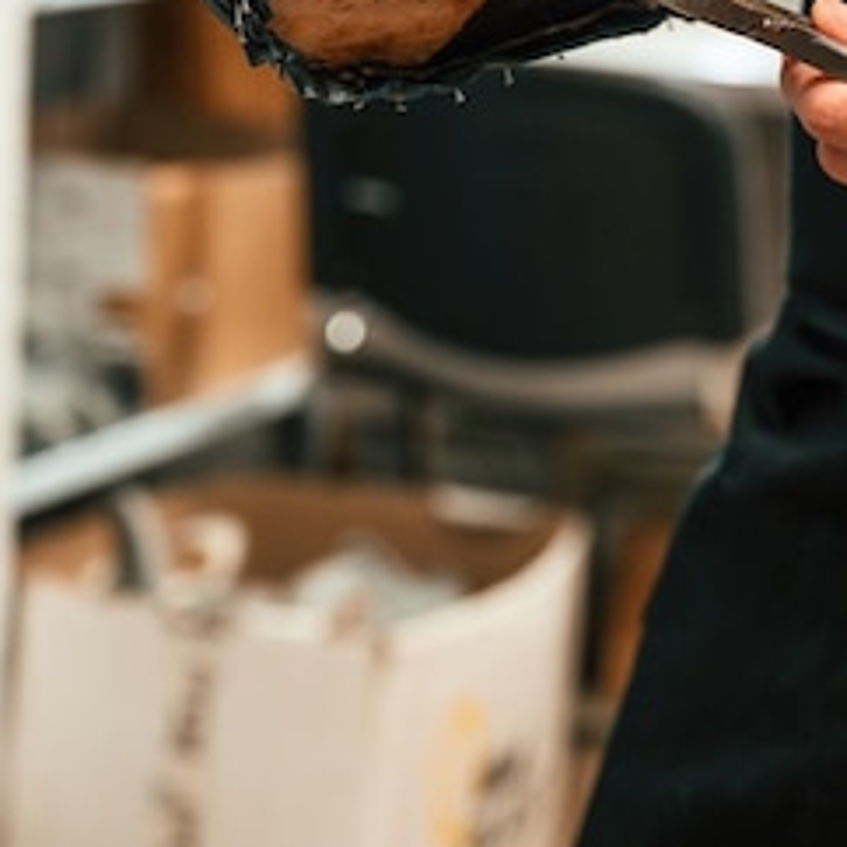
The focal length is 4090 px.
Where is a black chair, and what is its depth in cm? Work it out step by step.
Position in the image: (547, 253)
Edges: (313, 264), (778, 243)
Size in pixels = √((778 - 313)² + (264 - 243)²) = 465 px
Real size ≈ 39.9 cm
Depth = focal length · real size / size in pixels = 4090 · 39.9 / 465 = 350.9 cm
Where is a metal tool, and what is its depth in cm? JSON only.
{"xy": [719, 1], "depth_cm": 155.8}
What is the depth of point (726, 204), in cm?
340.8
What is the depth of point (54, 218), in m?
3.800
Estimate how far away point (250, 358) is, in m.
4.015
